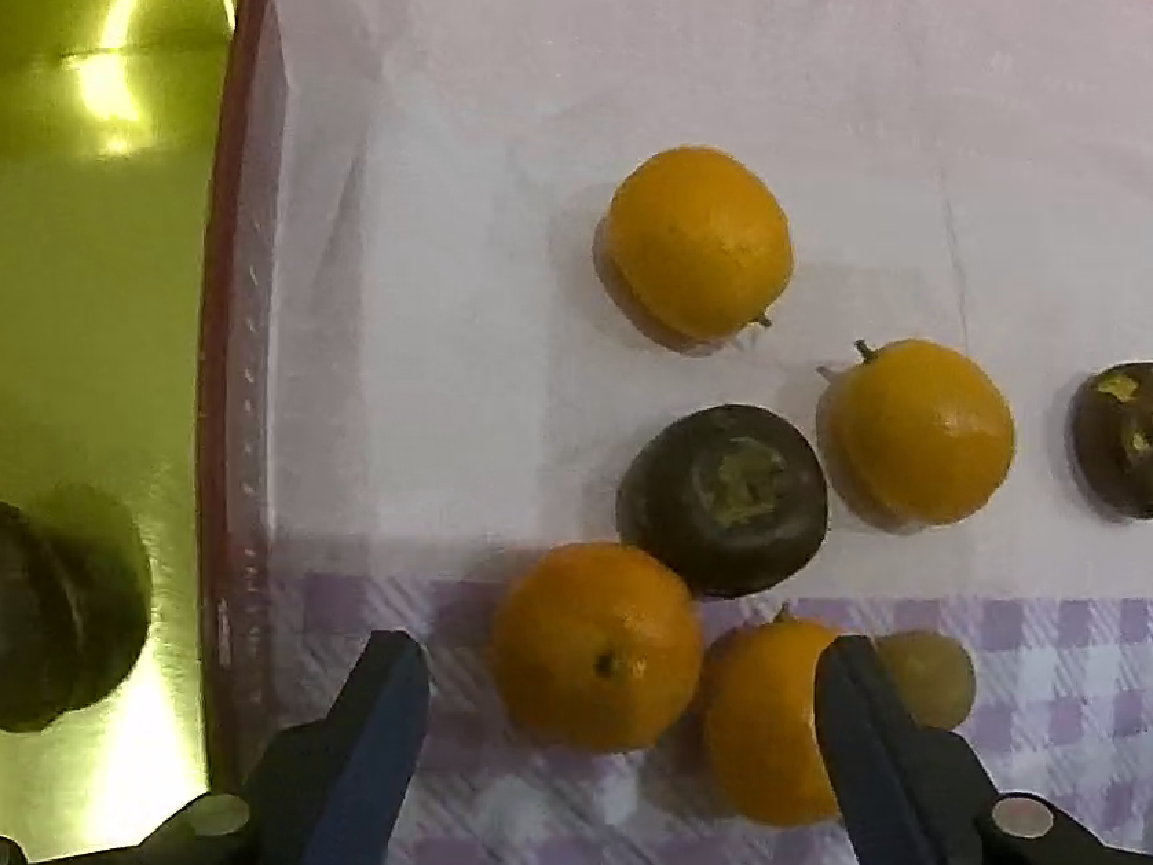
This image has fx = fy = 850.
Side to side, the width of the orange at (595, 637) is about 4cm.
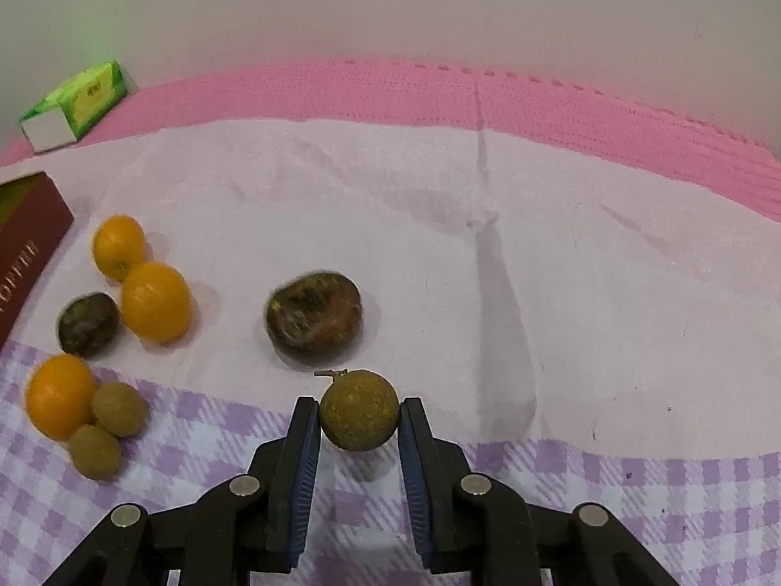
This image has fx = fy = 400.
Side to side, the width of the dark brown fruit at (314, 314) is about 4cm.
